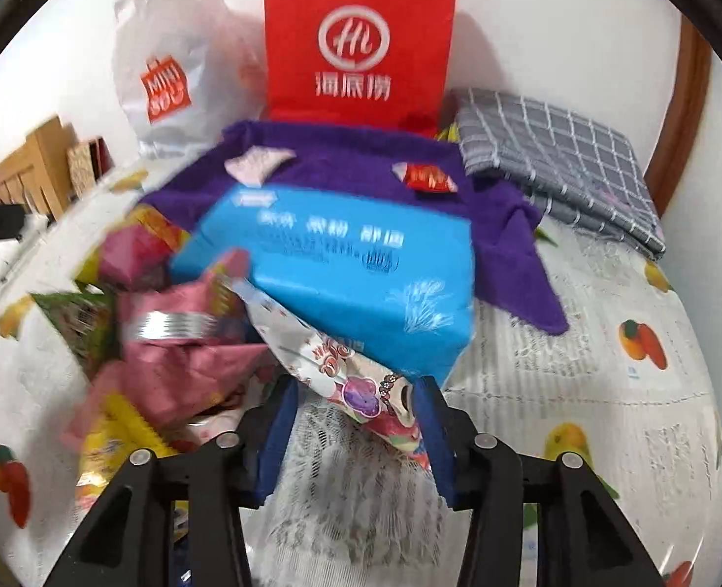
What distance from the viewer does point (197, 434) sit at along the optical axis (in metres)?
0.112

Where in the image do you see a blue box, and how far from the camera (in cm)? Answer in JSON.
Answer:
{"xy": [341, 270], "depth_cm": 13.3}

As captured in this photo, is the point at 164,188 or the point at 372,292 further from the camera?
the point at 164,188

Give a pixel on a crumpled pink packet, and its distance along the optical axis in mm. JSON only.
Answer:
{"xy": [183, 359], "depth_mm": 97}

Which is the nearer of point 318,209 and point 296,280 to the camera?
point 296,280

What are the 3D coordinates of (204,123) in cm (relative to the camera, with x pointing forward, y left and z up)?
(33.6, 21.8, 24.1)

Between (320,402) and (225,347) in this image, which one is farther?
(320,402)

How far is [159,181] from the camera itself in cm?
31.0

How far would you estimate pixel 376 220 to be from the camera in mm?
159

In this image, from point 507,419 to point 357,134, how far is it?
34.0 cm

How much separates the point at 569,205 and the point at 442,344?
0.280 metres

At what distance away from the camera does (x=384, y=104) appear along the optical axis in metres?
0.321

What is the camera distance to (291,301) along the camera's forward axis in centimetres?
13.1

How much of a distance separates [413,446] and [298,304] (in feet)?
0.275

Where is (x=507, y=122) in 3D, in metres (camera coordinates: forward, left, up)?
(0.339, -0.203, 0.239)

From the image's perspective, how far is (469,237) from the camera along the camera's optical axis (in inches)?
6.32

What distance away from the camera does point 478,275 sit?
0.199m

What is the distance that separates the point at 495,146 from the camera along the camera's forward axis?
11.00 inches

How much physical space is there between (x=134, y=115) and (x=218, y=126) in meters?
0.167

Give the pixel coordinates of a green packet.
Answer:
(80,325)
